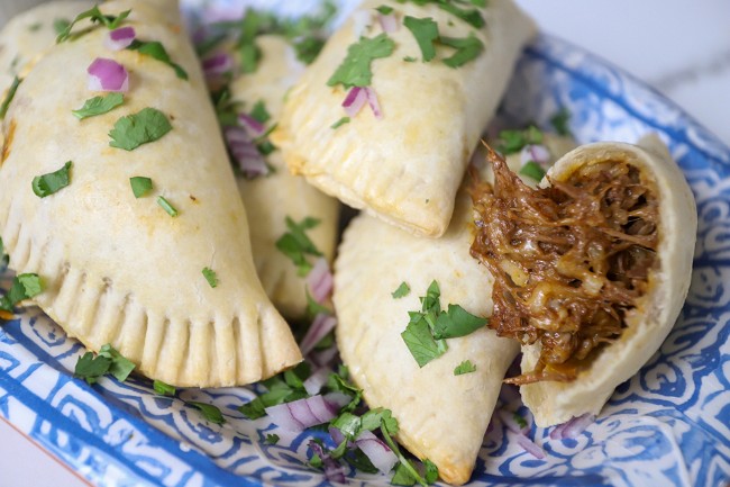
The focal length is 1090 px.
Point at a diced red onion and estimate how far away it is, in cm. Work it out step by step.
Pixel: (302, 413)
Edge pixels: (268, 415), (336, 409)
Span in pixels = sqrt((336 - 268)^2 + (415 - 409)^2) = 68 px
True span ≈ 2.2 cm
Depth = focal length * true span / span in pixels = 1090 * 2.2 / 68 = 35.3 cm
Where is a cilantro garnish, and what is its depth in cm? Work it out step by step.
Pixel: (436, 326)
Edge pixels: (408, 349), (461, 307)
Span in pixels = sqrt((461 - 408)^2 + (349 - 307)^2) = 68 px
True span ≈ 2.2 cm
Depth = focal length * true span / span in pixels = 1090 * 2.2 / 68 = 35.3 cm
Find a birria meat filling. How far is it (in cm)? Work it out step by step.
Pixel: (566, 259)
Edge pixels: (539, 380), (586, 164)
Span in pixels = sqrt((586 - 539)^2 + (380 - 164)^2) = 221 px
True span ≈ 6.4 cm
Depth = focal length * true span / span in pixels = 1090 * 6.4 / 221 = 31.6 cm
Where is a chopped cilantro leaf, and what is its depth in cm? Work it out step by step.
Pixel: (94, 19)
Edge pixels: (58, 33), (130, 11)
Span in pixels = sqrt((130 - 58)^2 + (33 - 11)^2) = 75 px
True span ≈ 2.6 cm
Depth = focal length * true span / span in pixels = 1090 * 2.6 / 75 = 37.8 cm
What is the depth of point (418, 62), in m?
0.378
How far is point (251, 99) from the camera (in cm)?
42.9
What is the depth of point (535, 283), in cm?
32.0
